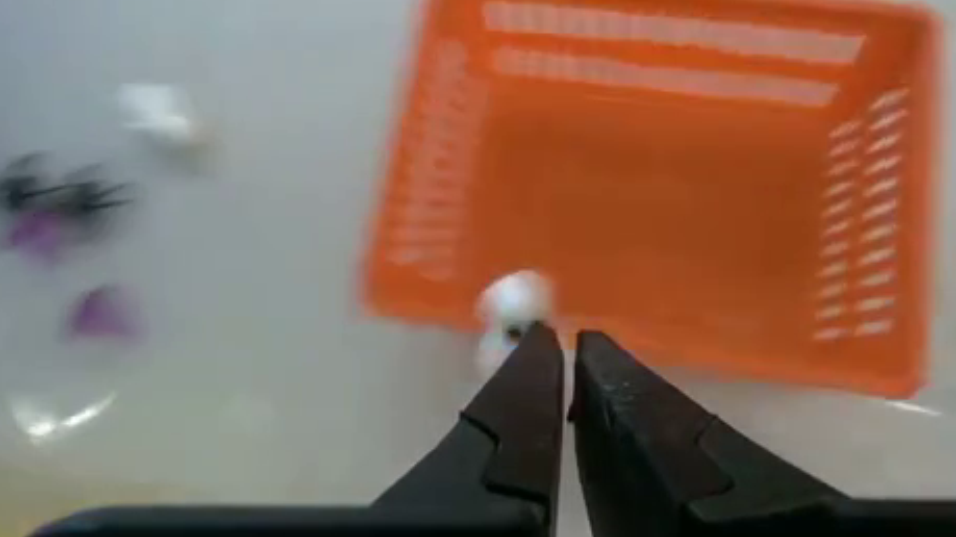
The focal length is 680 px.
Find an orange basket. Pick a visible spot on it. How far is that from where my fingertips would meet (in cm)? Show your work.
Where the fingertips would meet: pixel (581, 370), depth ≈ 10.9 cm
Orange basket: pixel (669, 134), depth ≈ 24.9 cm
Ahead = object depth - fingertip depth = 24.9 - 10.9 = 14.0 cm
Right of the fingertips ≈ 4.6 cm
Down from the fingertips ≈ -6.3 cm
Total distance = sqrt(ahead^2 + right^2 + down^2) = sqrt(14.0^2 + 4.6^2 + (-6.3)^2) = 16.0 cm
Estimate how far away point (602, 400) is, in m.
0.083
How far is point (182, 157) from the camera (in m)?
0.274
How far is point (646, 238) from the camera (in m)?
0.241
